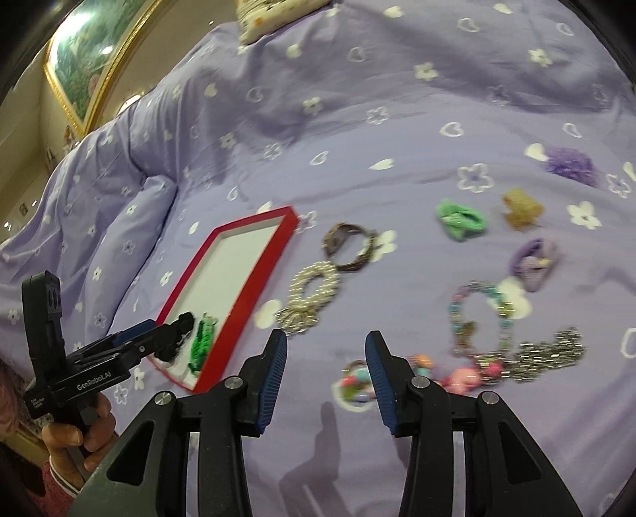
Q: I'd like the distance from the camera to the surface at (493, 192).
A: I'd estimate 21.5 cm.
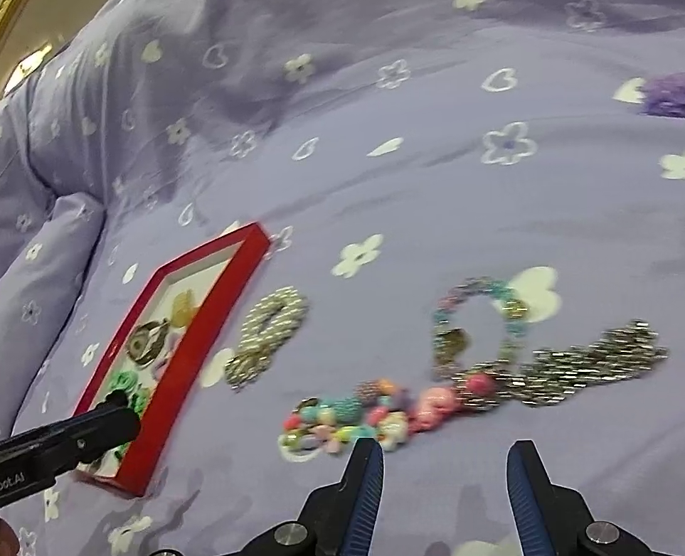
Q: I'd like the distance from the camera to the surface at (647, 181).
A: I'd estimate 22.1 cm.
